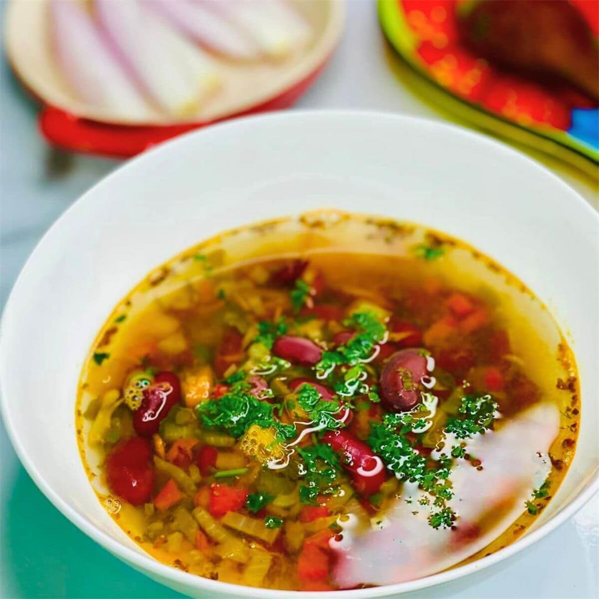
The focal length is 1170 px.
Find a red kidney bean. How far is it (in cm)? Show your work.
Location: (131, 471)
Edge pixels: (129, 439), (133, 504)
Size in the image = sqrt((133 - 129)^2 + (504 - 439)^2) = 65 px
Actual size: about 1.6 cm
Distance from the camera = focal length * actual size / size in the image = 1170 * 1.6 / 65 = 28.8 cm
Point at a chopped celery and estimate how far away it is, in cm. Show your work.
Location: (250, 526)
Edge pixels: (223, 516), (277, 537)
Size in the image = sqrt((277 - 223)^2 + (537 - 516)^2) = 58 px
Actual size: about 1.4 cm
Distance from the camera = focal length * actual size / size in the image = 1170 * 1.4 / 58 = 28.2 cm
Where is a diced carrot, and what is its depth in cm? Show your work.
Location: (226, 499)
Edge pixels: (208, 506), (247, 492)
Size in the image = sqrt((247 - 208)^2 + (506 - 492)^2) = 41 px
Actual size: about 1.0 cm
Distance from the camera = focal length * actual size / size in the image = 1170 * 1.0 / 41 = 28.5 cm
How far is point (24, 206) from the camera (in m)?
0.37
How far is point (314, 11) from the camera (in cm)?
42.0
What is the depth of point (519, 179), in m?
0.32
